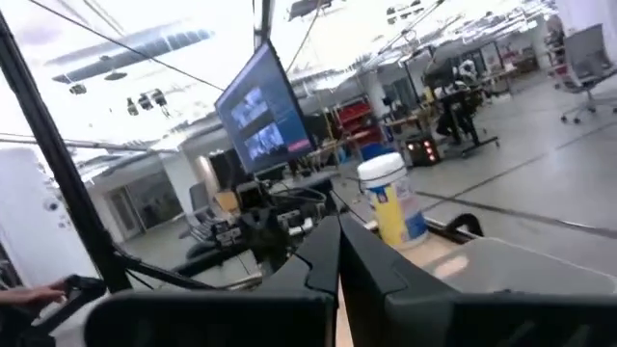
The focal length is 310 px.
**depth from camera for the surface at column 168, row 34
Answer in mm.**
4778 millimeters.

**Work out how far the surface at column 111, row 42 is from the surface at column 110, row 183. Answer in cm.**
approx 211.8 centimeters

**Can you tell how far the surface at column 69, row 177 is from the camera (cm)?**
About 67.2 centimeters from the camera.

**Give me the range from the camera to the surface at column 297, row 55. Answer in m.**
Roughly 5.363 meters.

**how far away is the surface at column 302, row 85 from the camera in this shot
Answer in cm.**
539.8 centimeters, roughly.

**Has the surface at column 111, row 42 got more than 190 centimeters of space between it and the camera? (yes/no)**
yes

